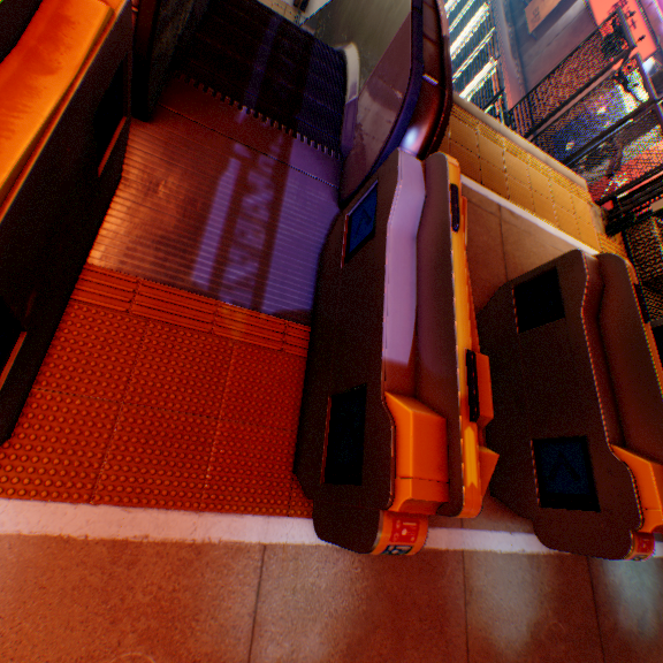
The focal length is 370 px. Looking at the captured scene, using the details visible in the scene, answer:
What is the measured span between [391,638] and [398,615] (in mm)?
125

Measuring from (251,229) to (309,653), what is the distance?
268 cm

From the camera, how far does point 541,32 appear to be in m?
21.9

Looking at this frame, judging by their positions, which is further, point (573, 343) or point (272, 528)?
point (573, 343)

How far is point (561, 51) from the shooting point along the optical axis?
20164 mm

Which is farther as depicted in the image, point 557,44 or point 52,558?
point 557,44

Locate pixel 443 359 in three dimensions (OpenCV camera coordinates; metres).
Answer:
(0.50, 0.12, 1.65)

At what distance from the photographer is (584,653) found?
2.95 m

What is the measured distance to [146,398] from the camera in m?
2.08

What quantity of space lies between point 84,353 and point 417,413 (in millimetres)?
1782

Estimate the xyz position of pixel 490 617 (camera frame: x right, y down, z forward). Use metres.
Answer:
(1.15, 2.05, 2.66)

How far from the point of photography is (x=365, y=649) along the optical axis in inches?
86.9

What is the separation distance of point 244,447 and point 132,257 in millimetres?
1364

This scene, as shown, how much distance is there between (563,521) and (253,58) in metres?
4.48

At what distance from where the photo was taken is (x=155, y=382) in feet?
6.99

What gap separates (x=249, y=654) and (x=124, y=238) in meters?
2.45

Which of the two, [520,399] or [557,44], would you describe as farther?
[557,44]

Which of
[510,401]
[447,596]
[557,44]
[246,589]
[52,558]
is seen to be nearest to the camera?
[52,558]

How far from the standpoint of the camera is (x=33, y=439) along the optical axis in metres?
1.81

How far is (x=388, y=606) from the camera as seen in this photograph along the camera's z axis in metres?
2.35

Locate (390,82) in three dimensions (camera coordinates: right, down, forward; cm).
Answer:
(47, -198, 290)

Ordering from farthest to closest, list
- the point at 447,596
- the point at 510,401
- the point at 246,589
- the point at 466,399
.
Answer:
1. the point at 510,401
2. the point at 447,596
3. the point at 246,589
4. the point at 466,399

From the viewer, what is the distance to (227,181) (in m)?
2.78
